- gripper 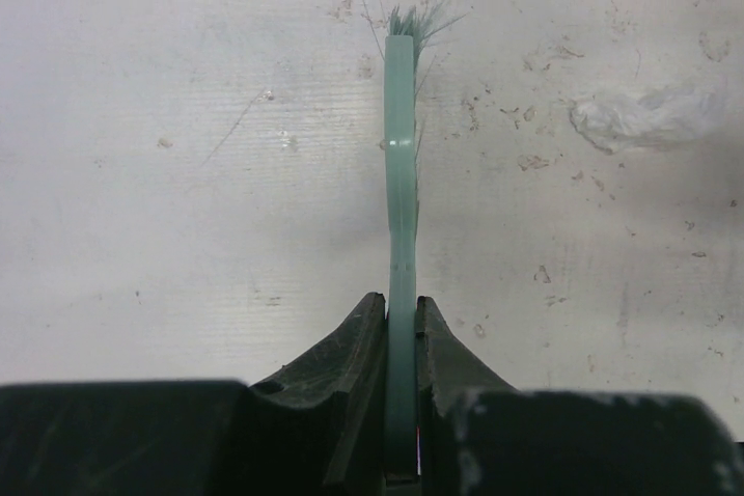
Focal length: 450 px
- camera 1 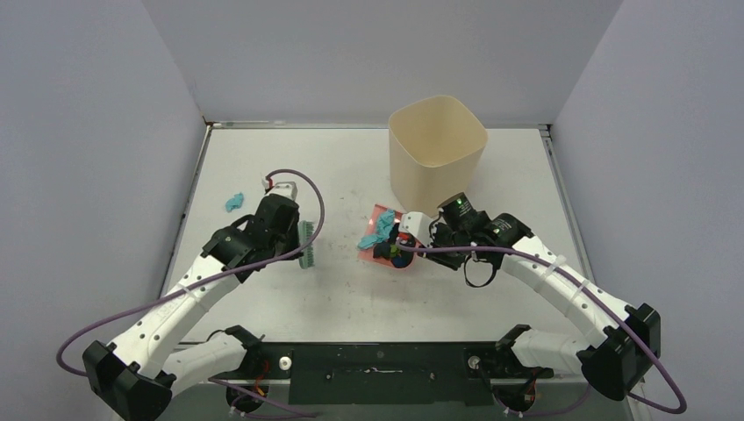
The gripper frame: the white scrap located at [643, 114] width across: 3.7 cm
